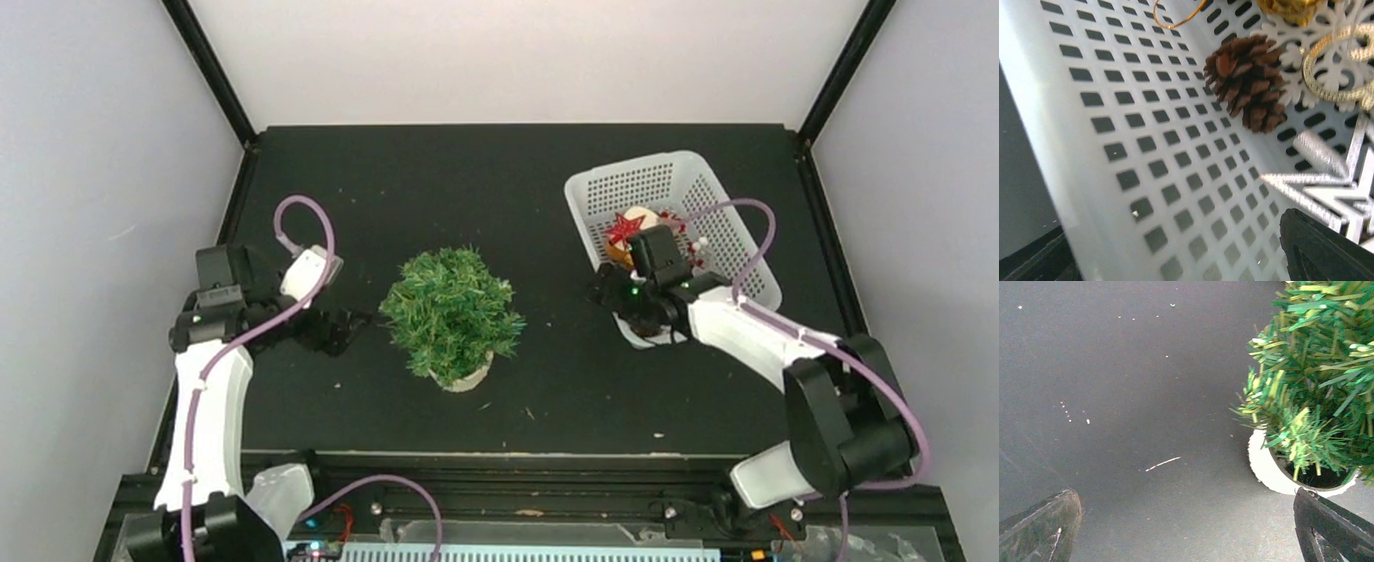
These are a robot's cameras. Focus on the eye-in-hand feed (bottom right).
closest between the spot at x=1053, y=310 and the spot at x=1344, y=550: The spot at x=1344, y=550.
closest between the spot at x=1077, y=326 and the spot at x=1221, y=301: The spot at x=1077, y=326.
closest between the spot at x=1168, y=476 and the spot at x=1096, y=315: The spot at x=1168, y=476.
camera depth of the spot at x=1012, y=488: 23.6 centimeters.
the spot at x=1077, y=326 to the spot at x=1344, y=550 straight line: 36.9 centimeters.
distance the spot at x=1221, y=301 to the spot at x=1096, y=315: 19.9 centimeters.
